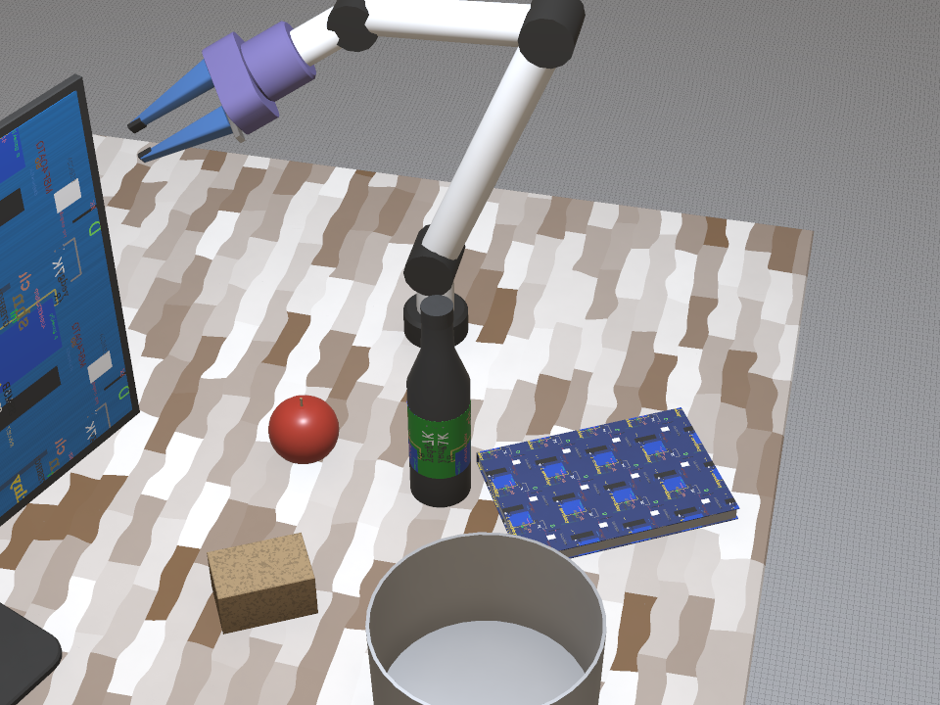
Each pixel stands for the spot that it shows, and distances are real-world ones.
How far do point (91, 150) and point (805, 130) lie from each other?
226.1 centimetres

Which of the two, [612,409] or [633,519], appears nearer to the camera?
[633,519]

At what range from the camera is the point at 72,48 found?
3759 millimetres

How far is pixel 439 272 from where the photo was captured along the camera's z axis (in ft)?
6.08

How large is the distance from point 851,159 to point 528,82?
6.203ft

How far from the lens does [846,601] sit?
103.14 inches

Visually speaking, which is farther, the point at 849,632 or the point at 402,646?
the point at 849,632

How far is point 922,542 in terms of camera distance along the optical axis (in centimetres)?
270.6

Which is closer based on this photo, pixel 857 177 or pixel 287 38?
pixel 287 38

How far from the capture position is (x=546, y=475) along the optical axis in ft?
5.78

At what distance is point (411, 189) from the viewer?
2.14 m

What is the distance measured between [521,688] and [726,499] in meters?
0.30

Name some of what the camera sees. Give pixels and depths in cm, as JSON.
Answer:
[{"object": "bottle", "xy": [439, 411], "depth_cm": 166.6}]

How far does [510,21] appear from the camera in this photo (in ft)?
5.49

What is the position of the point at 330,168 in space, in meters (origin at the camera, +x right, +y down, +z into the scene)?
(-0.168, -0.222, 2.174)

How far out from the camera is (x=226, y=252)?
2.05 metres

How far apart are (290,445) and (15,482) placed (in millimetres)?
285

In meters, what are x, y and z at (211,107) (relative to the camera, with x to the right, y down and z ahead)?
(-0.515, -0.489, 3.592)
